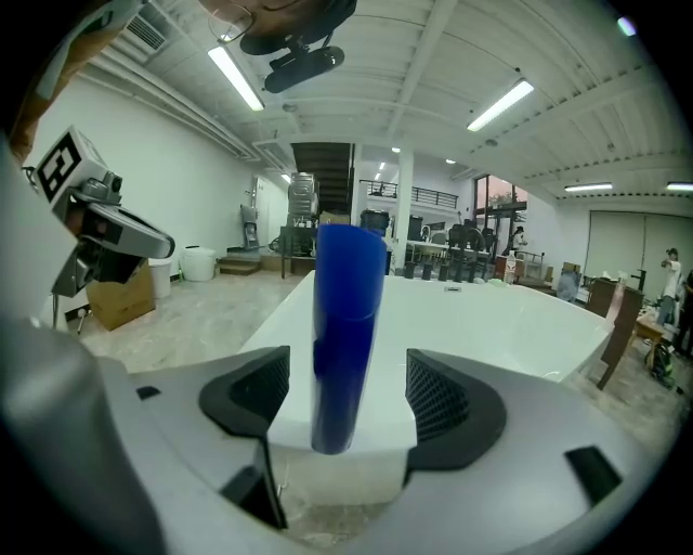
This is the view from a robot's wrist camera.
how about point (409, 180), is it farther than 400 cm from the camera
nope
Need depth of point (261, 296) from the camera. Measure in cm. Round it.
about 185 cm
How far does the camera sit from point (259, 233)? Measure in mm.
about 4588 mm
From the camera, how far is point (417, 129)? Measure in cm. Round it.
about 223 cm
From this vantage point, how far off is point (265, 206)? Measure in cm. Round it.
about 475 cm
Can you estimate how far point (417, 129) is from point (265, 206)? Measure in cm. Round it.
about 462 cm
